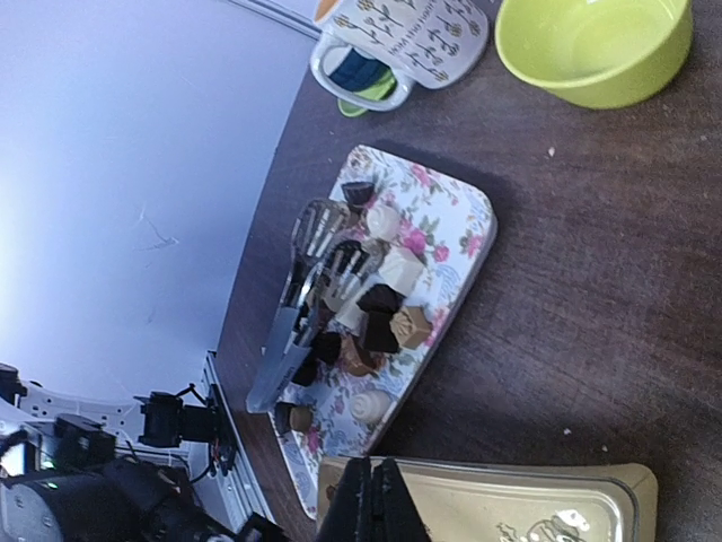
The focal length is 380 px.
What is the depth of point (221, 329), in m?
0.771
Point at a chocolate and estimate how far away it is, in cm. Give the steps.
Position in the image: (377, 335)
Edges: (378, 352), (381, 312)
Size in pixels = √((381 - 378)² + (352 - 312)²) = 40 px
Real size ≈ 2.7 cm
Distance = focal length × real size / size in pixels = 380 × 2.7 / 40 = 25.6 cm
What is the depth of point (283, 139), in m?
0.660
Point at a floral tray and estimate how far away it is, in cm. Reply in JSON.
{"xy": [449, 220], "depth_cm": 25.4}
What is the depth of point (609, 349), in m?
0.147
